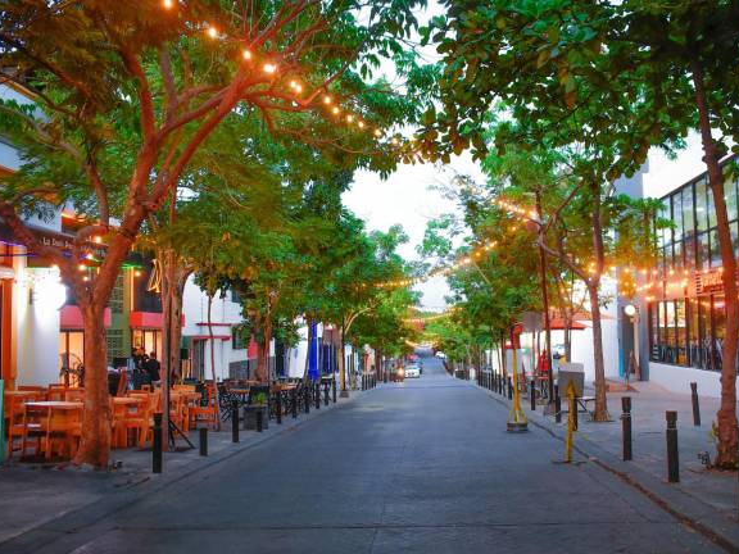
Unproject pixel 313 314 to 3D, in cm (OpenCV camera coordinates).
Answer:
(-232, 158, 3513)

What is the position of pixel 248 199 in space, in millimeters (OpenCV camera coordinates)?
(-2430, -1559, 16990)

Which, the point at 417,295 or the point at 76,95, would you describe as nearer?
the point at 76,95

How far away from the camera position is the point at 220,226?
13815 mm

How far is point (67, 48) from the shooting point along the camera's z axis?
9673 mm

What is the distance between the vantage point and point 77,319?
1166 inches

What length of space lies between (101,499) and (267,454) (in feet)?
19.1

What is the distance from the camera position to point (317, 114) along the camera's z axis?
15749 mm

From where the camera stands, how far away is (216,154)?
16386 mm

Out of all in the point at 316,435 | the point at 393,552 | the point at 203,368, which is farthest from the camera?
the point at 203,368

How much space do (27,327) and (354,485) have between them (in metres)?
12.0

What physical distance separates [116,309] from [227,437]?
16951 mm

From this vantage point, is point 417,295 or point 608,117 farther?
point 417,295

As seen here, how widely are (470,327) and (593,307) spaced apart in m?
26.9

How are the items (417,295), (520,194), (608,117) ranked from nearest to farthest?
(608,117) < (520,194) < (417,295)

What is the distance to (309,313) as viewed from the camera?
114 feet

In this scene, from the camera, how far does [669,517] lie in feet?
29.7

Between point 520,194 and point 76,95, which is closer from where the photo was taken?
point 76,95

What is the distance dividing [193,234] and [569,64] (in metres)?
6.90

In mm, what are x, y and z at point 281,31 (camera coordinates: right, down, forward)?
(-1473, -4127, 14190)

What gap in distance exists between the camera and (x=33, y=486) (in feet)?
37.4

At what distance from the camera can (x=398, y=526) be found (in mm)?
8909

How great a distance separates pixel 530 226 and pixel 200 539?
571 inches
